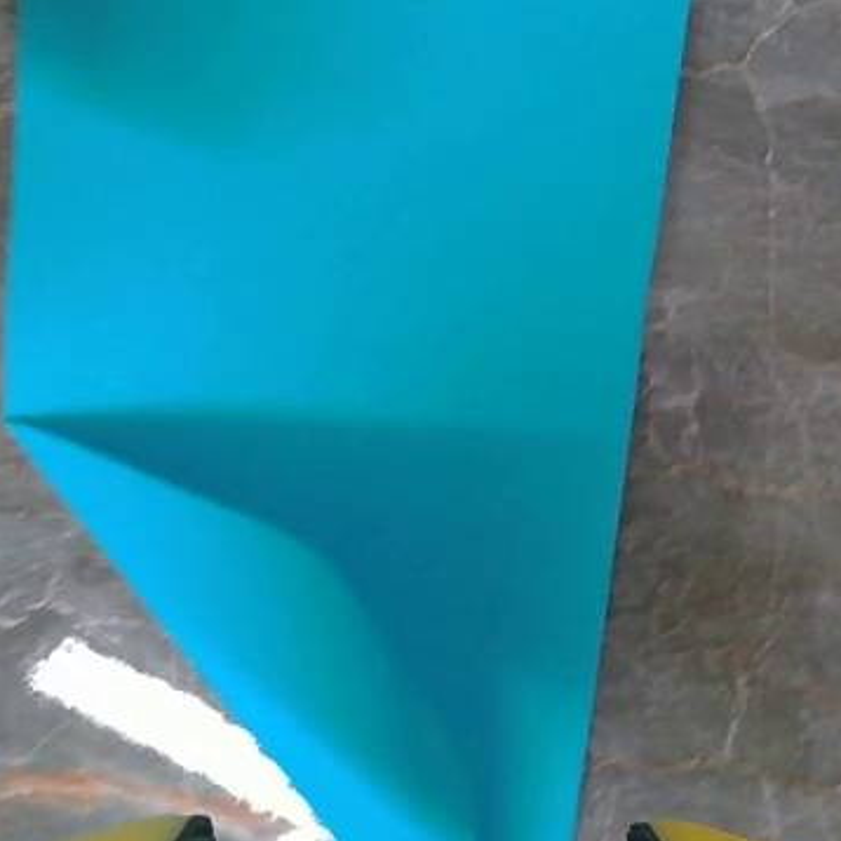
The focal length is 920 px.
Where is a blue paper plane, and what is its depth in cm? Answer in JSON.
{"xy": [339, 203], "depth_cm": 13.0}
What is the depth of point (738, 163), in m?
0.120
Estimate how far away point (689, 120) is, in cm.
12.1
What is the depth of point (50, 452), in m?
0.146
